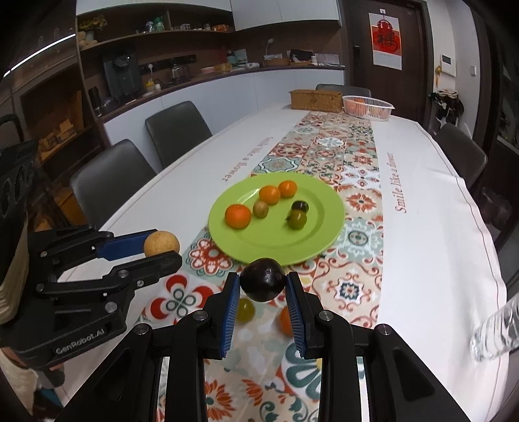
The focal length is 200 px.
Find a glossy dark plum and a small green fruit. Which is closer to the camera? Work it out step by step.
Glossy dark plum: at (263, 280), depth: about 11.4 cm
Small green fruit: at (245, 310), depth: about 20.4 cm
Depths: 11.4 < 20.4
Closer to the camera: glossy dark plum
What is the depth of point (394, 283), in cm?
21.5
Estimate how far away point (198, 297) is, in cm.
24.2
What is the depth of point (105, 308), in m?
0.068
